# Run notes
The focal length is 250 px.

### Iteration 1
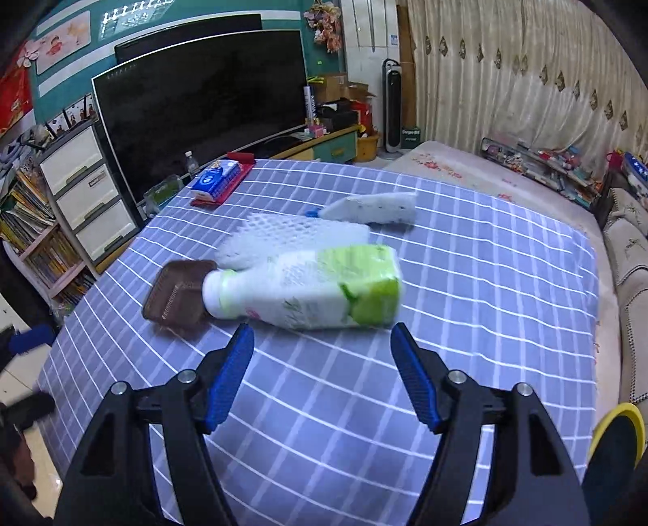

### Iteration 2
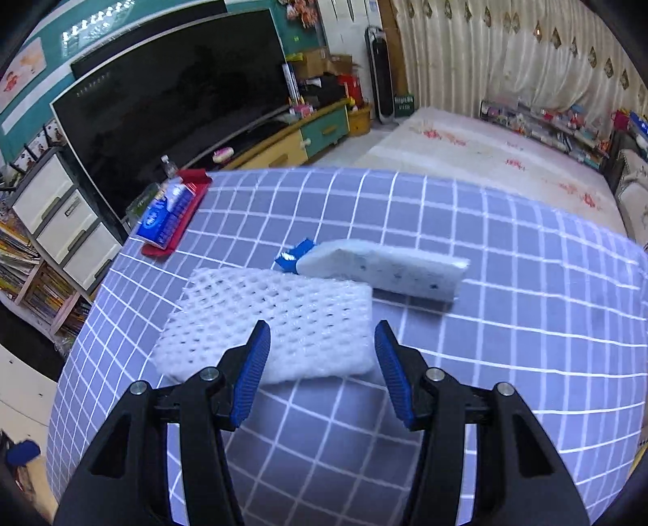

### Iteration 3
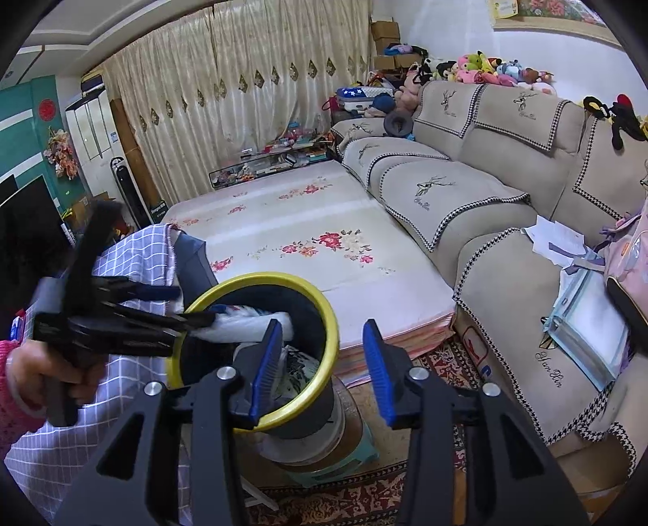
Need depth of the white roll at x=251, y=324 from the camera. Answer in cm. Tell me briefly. Close to 31.4 centimetres.
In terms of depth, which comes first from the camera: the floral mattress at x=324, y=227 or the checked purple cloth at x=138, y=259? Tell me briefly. The checked purple cloth, it seems.
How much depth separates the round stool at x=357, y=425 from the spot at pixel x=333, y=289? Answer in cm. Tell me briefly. About 51.9 centimetres.
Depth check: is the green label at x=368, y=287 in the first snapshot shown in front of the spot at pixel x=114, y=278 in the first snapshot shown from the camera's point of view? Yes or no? Yes.
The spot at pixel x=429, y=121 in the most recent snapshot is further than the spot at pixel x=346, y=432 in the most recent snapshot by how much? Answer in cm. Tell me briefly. 104.4 centimetres more distance.
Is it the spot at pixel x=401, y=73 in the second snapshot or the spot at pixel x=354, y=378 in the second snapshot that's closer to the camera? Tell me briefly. Pretty sure it's the spot at pixel x=354, y=378 in the second snapshot.
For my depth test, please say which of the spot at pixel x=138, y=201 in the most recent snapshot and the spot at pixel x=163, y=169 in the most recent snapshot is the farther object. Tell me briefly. The spot at pixel x=163, y=169 in the most recent snapshot is further away.
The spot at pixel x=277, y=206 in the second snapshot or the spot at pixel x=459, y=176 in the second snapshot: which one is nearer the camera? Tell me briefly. Should be the spot at pixel x=277, y=206 in the second snapshot.
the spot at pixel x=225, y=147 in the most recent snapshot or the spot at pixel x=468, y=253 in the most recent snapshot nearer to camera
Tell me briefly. The spot at pixel x=468, y=253 in the most recent snapshot, it seems.
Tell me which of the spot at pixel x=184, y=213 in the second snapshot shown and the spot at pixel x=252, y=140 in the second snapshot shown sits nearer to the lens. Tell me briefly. I'd say the spot at pixel x=184, y=213 in the second snapshot shown.
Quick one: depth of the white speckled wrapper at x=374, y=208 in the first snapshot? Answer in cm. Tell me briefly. I'd say 25.0 centimetres.
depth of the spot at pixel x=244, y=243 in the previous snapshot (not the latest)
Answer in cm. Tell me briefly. Roughly 21.7 centimetres.
